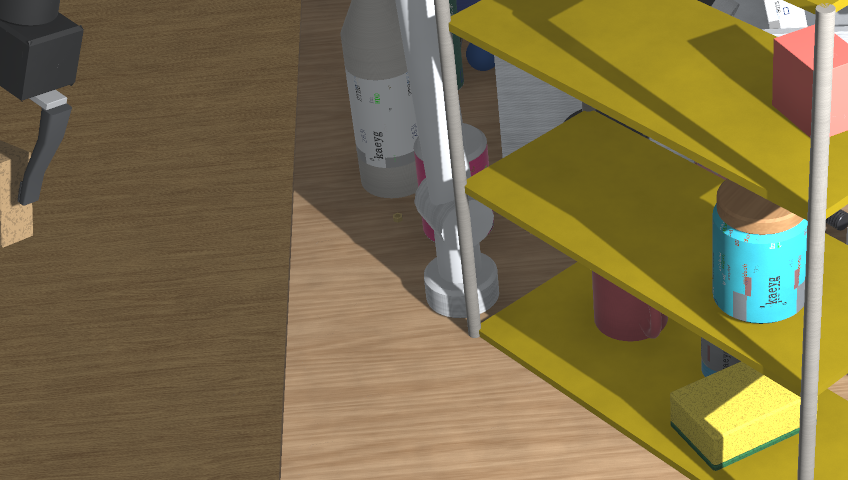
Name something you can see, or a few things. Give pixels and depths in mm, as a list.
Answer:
- sponge [734,414]: 1628 mm

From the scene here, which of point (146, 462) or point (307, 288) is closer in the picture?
point (307, 288)

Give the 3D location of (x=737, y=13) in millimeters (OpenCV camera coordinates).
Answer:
(372, -269, 2230)

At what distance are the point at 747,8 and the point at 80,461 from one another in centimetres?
127.9

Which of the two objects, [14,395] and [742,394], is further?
[14,395]

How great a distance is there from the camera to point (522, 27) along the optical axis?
1.584 m

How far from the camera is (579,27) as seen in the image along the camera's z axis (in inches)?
62.02

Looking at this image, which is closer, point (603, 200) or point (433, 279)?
point (603, 200)

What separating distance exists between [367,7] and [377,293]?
0.287m

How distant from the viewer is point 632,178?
5.548 ft

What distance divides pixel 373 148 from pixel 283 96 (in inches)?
67.04

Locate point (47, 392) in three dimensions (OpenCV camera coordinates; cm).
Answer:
(-60.5, 24.5, 302.4)

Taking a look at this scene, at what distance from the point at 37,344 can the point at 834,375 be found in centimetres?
191.9

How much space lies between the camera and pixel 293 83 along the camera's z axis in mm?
3685

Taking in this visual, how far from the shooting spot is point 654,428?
1.682 metres

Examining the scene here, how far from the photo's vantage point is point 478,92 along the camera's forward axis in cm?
215.4

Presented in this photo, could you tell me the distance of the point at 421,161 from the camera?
73.88 inches

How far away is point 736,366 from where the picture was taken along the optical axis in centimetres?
167.7
